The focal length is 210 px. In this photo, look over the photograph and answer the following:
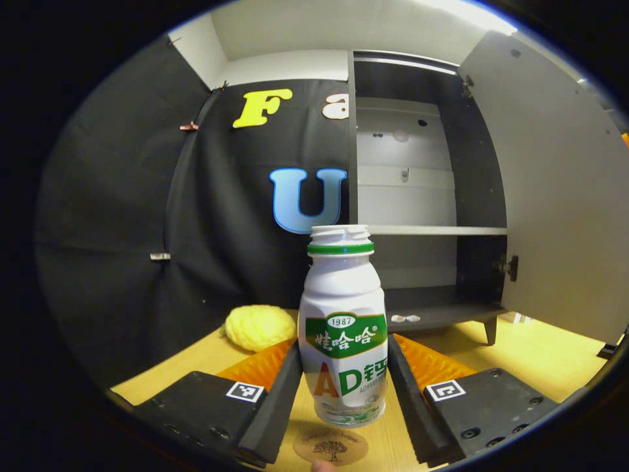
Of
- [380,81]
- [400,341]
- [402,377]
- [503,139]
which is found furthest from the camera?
[380,81]

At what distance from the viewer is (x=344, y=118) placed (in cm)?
86.2

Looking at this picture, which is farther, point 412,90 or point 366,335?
point 412,90

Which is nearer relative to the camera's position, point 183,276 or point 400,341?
point 400,341

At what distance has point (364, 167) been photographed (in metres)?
0.634

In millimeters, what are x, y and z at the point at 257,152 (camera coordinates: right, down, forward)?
(-267, -420, 848)

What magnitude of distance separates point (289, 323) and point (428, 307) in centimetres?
34.2

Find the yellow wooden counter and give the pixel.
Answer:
(535, 354)

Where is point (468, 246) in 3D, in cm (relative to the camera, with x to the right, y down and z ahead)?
(45.2, 3.4, 49.6)

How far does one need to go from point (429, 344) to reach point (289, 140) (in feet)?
3.304

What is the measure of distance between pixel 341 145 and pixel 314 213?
14.65 inches

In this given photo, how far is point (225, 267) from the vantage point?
83.9 cm

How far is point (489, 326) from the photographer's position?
1.044 ft

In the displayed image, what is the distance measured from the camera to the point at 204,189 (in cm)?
84.4

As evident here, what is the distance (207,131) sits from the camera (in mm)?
847

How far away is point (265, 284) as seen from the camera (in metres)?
0.823

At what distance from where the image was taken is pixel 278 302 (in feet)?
2.699

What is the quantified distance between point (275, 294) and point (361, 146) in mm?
719
